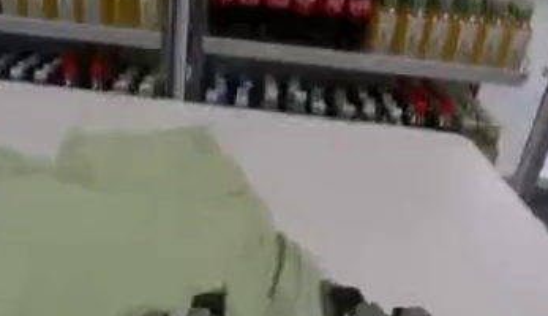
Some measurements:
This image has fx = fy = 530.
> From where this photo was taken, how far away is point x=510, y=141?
1.98 metres
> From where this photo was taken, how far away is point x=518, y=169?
1.39 metres
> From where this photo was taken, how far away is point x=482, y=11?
1.41 metres
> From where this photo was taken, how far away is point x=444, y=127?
1.50 metres
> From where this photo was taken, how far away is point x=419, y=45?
1.43 metres
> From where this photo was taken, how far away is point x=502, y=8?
1.40 metres
